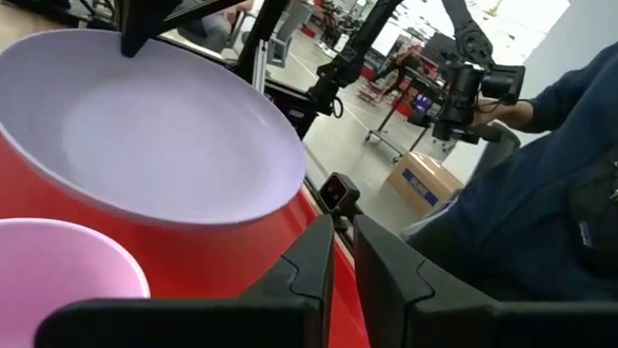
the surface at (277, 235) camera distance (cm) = 40
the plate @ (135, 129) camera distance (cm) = 31
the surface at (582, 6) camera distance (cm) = 262
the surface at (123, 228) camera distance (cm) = 30
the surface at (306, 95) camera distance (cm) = 95
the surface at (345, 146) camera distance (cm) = 343
